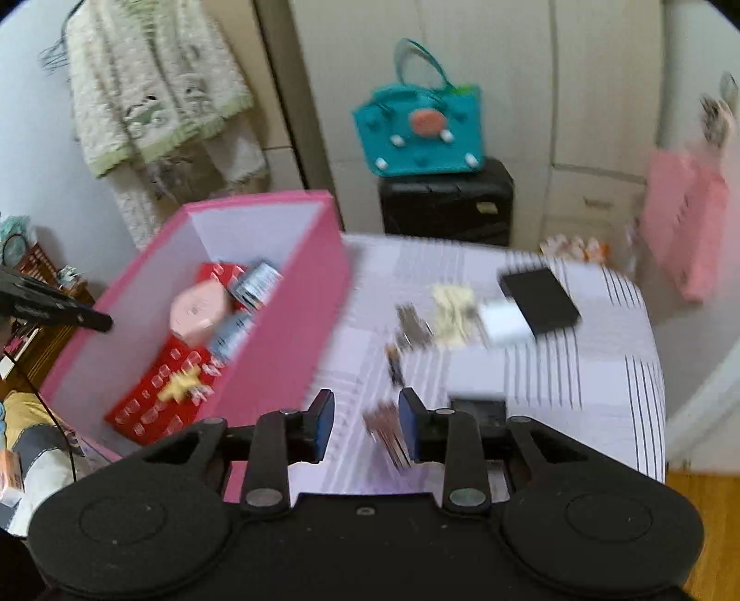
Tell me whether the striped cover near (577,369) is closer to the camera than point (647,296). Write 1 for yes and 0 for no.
1

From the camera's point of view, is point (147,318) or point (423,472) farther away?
point (147,318)

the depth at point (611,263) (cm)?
92.1 cm

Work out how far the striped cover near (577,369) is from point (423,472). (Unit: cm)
17.3 cm

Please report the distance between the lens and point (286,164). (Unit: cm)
122.3 cm

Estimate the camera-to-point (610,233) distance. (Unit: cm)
93.6 cm

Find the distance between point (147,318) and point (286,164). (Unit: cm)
106.7 cm

